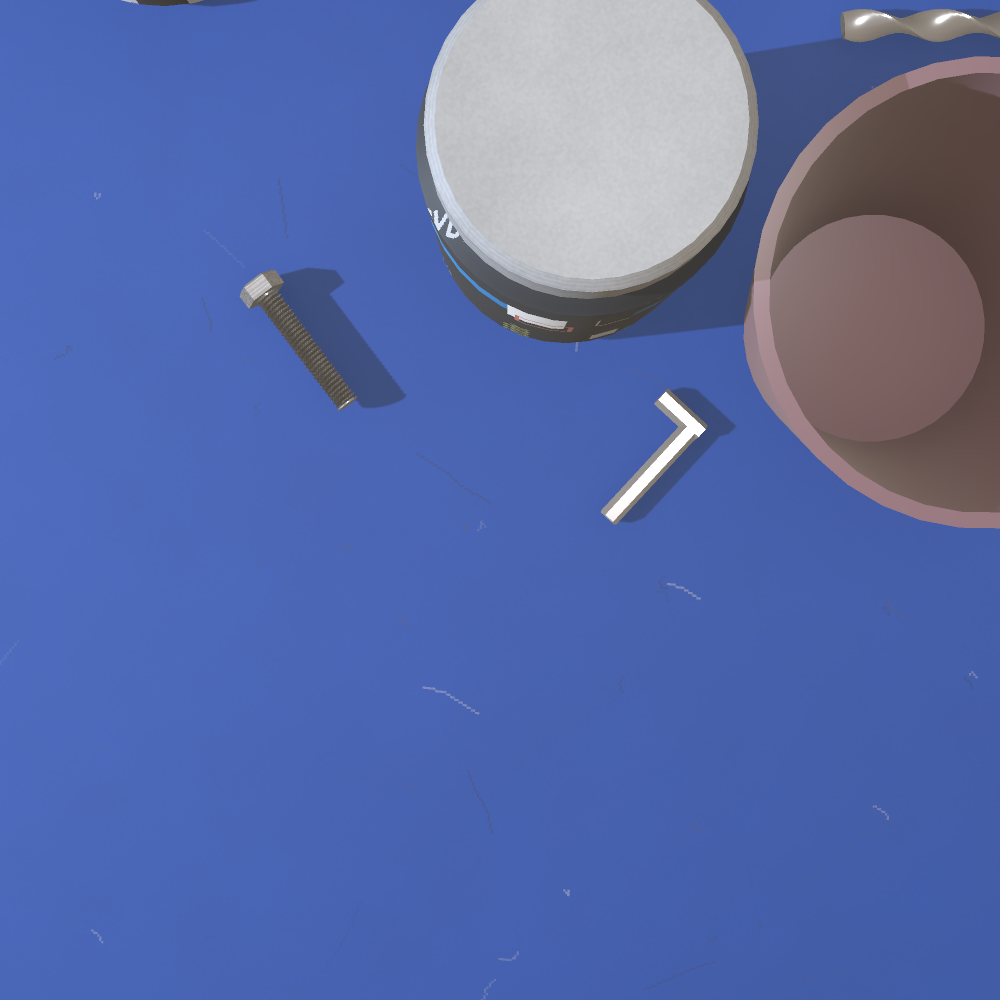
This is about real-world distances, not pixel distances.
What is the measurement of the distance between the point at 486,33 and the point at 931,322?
14.7cm

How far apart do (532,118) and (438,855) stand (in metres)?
0.188

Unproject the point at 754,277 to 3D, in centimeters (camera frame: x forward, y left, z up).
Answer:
(24.1, -4.7, 4.1)

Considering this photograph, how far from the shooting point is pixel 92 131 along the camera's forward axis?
1.046 ft

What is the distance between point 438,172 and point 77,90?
0.138 metres

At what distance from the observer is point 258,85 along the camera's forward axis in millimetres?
318

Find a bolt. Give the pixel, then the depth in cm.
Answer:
[296,335], 31.4 cm

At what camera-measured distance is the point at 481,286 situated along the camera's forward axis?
0.256 metres

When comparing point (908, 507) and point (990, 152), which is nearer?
point (908, 507)

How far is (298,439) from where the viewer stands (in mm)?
322

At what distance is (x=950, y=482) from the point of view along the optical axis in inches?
10.63

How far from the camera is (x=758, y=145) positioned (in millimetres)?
319

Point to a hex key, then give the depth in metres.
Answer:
[659, 458], 0.318 metres

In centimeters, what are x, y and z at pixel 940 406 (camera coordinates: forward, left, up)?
(31.8, -10.8, 2.3)

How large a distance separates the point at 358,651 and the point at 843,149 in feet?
0.538

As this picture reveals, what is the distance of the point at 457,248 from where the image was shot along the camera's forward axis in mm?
244

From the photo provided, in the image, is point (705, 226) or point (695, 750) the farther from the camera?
point (695, 750)

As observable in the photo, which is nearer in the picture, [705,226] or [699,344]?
[705,226]

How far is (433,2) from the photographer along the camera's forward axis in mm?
317
